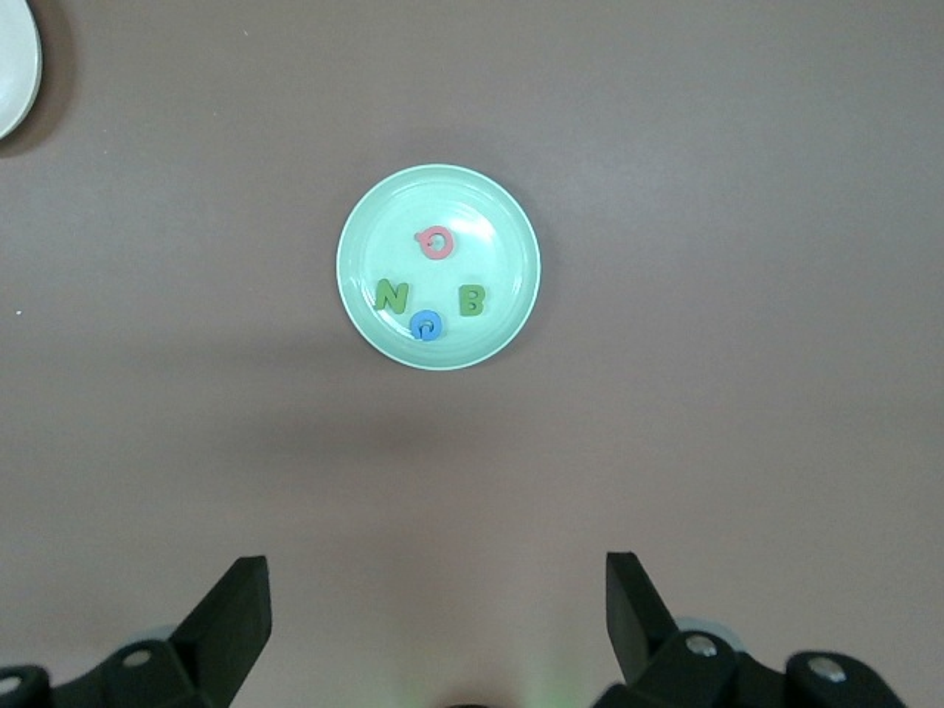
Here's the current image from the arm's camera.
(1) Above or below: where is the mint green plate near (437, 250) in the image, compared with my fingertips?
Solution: above
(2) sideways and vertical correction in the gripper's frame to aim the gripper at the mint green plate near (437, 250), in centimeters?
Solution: 2.3 left and 11.8 up
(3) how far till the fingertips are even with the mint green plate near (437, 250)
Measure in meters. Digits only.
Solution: 0.424
